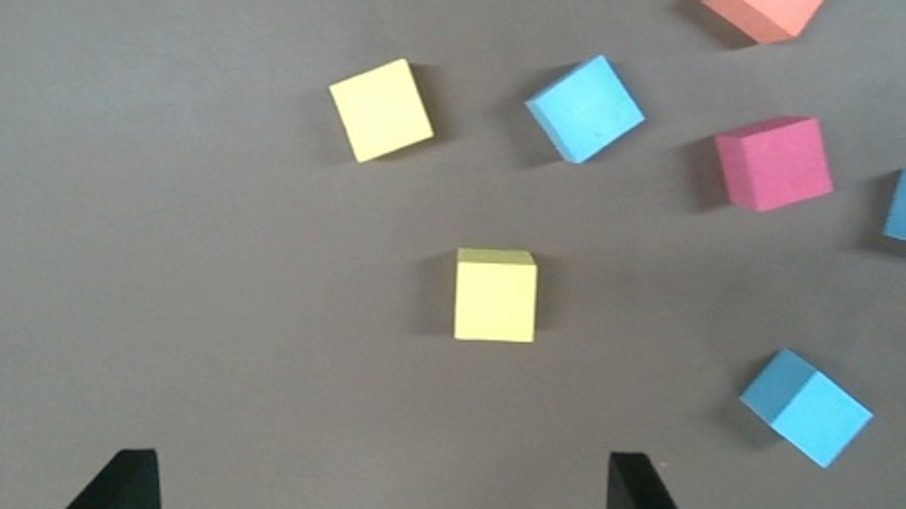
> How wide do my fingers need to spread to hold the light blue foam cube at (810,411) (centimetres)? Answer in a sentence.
The width across the light blue foam cube at (810,411) works out to 5.6 cm.
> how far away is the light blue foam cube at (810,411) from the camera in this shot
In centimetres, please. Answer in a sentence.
The estimated depth of the light blue foam cube at (810,411) from the camera is 60.4 cm.
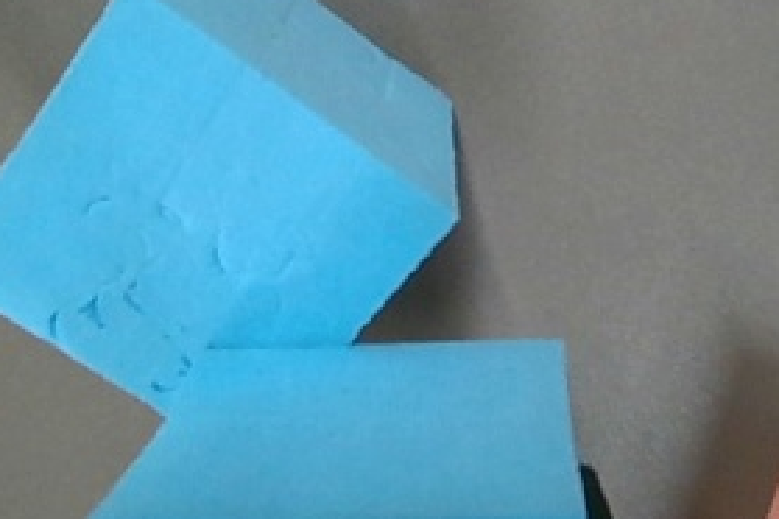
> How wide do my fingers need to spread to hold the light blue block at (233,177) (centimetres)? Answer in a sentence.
The width across the light blue block at (233,177) works out to 6.0 cm.
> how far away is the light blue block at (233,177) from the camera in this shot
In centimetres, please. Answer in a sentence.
The estimated depth of the light blue block at (233,177) from the camera is 16.7 cm.
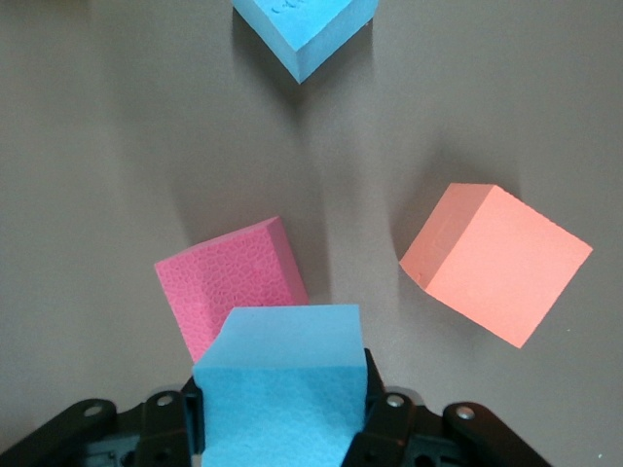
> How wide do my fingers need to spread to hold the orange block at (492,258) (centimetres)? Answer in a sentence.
The width across the orange block at (492,258) works out to 8.0 cm.
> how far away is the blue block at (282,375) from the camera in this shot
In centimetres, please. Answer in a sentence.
The estimated depth of the blue block at (282,375) from the camera is 11.9 cm.
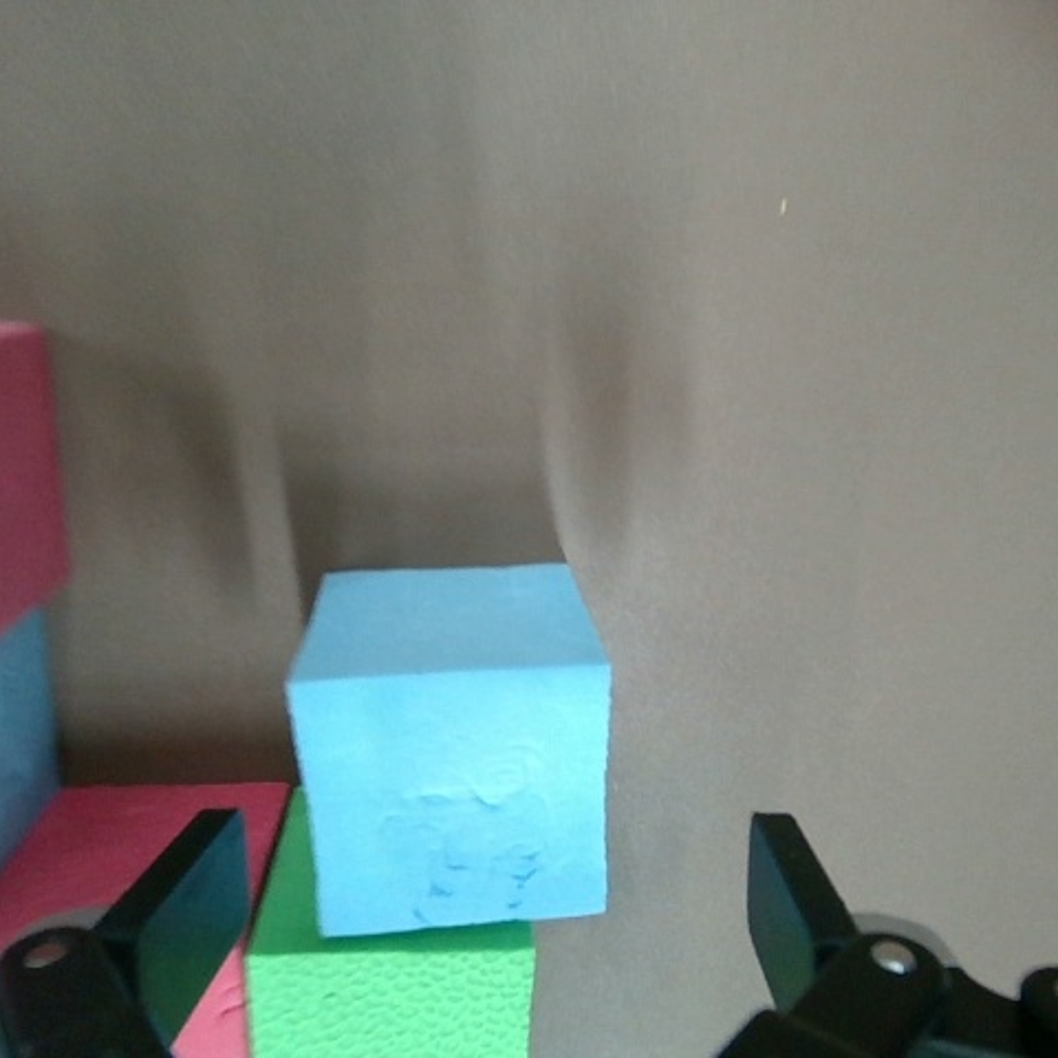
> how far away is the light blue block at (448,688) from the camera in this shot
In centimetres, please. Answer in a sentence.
The estimated depth of the light blue block at (448,688) from the camera is 15.1 cm.
